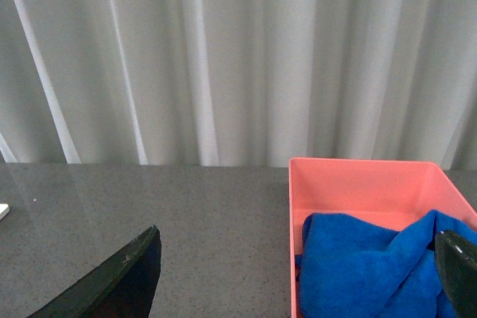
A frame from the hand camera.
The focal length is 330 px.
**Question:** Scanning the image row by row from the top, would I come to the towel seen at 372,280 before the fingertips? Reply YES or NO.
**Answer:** NO.

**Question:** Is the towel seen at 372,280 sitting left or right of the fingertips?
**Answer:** Right.

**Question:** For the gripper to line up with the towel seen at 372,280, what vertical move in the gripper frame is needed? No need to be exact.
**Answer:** 24 cm down.

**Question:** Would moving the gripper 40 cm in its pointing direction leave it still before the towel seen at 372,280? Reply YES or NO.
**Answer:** NO.

